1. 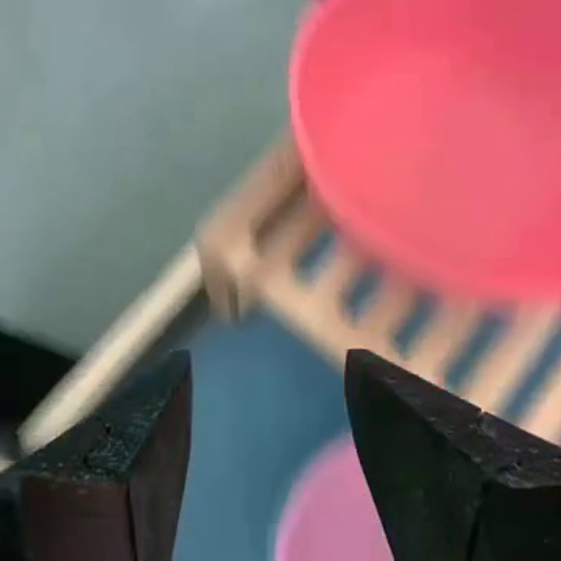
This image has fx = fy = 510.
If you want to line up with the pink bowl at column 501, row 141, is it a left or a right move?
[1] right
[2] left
1
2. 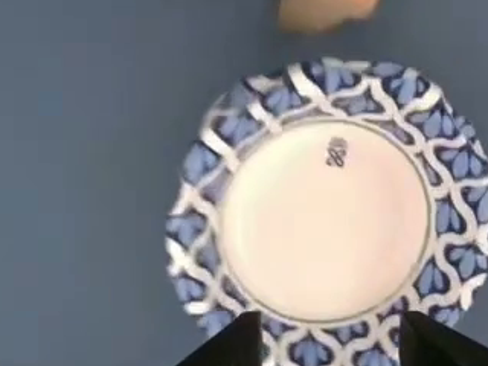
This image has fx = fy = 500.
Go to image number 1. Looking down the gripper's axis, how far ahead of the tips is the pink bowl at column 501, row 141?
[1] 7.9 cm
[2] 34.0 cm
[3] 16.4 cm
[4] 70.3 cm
3
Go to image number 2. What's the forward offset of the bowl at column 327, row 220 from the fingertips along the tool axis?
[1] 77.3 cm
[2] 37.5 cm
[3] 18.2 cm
3
